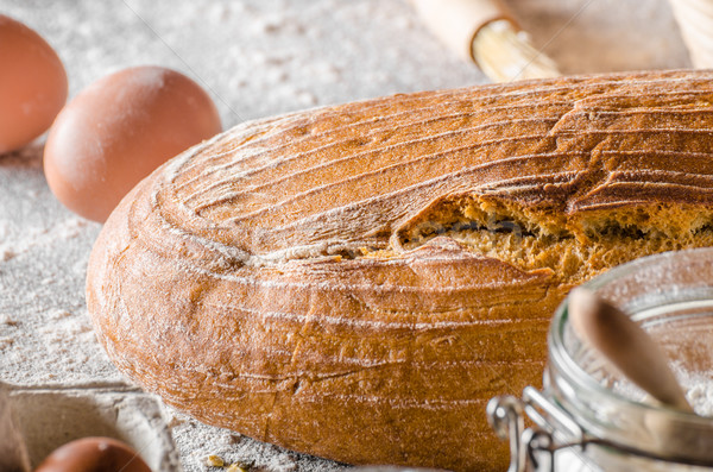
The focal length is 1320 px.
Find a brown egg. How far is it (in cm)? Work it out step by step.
Position in the image: (122, 136)
Edge pixels: (50, 186), (197, 85)
Size in pixels = sqrt((197 - 50)^2 + (186 - 85)^2) = 178 px
True size ≈ 5.2 cm
Distance = focal length * true size / size in pixels = 1320 * 5.2 / 178 = 38.6 cm
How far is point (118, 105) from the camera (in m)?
0.38
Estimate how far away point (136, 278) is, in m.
0.32
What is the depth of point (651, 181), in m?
0.31
